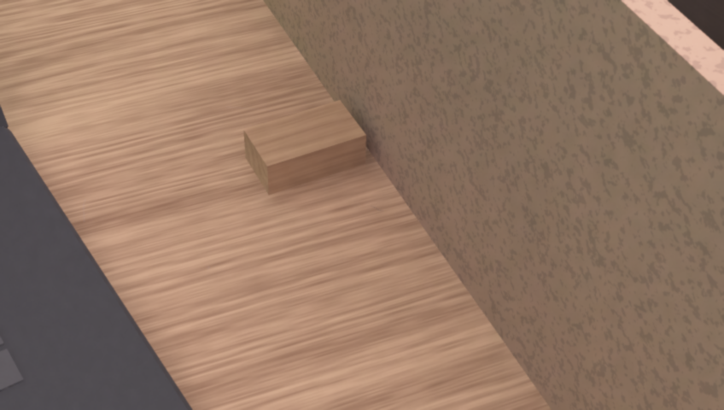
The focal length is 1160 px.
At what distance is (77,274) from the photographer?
1.444ft

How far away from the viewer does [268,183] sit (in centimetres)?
48.5

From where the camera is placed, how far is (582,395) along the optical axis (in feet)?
1.269

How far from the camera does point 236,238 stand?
1.546 ft

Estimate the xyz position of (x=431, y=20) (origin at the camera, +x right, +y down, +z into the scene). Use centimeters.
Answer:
(2.5, -6.5, 41.0)

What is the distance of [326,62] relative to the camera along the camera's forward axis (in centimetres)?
52.8

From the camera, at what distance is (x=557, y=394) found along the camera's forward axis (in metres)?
0.405

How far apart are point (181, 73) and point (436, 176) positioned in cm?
16.0

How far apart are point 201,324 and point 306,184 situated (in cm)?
8.6

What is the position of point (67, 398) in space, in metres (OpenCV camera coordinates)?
(-0.101, 0.067, 0.399)

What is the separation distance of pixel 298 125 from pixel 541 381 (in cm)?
15.7

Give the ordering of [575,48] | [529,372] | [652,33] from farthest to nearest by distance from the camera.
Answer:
1. [529,372]
2. [575,48]
3. [652,33]

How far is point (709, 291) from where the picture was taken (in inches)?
11.84

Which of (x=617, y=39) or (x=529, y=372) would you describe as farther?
(x=529, y=372)

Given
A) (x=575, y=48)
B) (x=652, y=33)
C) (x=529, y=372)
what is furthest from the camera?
(x=529, y=372)

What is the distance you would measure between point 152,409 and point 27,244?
0.317ft

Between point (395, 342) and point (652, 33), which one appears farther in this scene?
point (395, 342)

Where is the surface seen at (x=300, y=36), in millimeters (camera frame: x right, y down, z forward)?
(-30, -80, 553)

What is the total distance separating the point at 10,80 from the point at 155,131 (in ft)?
0.263

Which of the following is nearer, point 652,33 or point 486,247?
point 652,33

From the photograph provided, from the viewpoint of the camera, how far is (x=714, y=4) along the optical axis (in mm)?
446

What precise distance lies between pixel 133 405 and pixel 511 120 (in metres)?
0.161

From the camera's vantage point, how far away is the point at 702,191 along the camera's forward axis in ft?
0.955
